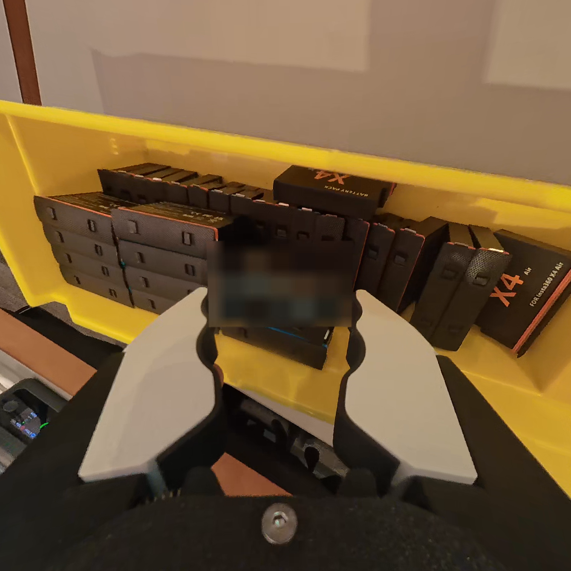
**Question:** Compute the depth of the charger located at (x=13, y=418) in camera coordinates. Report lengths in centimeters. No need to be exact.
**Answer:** It's about 24 cm away.

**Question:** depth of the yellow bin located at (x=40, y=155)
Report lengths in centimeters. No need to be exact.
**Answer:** About 17 cm.

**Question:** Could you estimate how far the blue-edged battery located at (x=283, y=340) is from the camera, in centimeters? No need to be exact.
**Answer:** The camera is 15 cm from the blue-edged battery located at (x=283, y=340).

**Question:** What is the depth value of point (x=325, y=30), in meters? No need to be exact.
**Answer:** The camera is 0.16 m from point (x=325, y=30).

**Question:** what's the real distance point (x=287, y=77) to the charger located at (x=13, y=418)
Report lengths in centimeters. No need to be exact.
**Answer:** That's roughly 32 cm.

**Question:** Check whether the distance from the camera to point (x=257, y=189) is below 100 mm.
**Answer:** no

